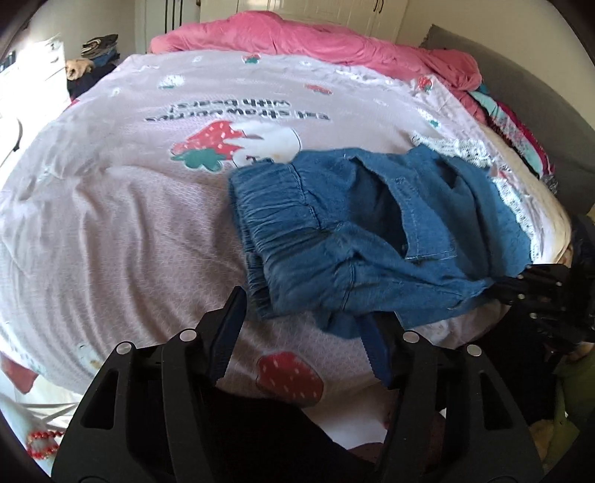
**Which is farther out, the point at x=305, y=382 or the pink strawberry bedspread at x=130, y=207?**
The more distant is the pink strawberry bedspread at x=130, y=207.

**Measure how much further back the point at x=200, y=170 is relative to the point at x=270, y=357. Measure in cm.**
By about 6.1 cm.

**how far is it the pink strawberry bedspread at x=130, y=207 to the point at x=174, y=326
Measure in cm.**
Approximately 10.7 cm.

**Compared with the point at x=422, y=171, is the rumpled pink duvet at x=316, y=40 farther from the camera? Return a boolean.**
True

**Camera-to-point at x=394, y=328 range, in cm?**
Estimated at 8.1 cm.

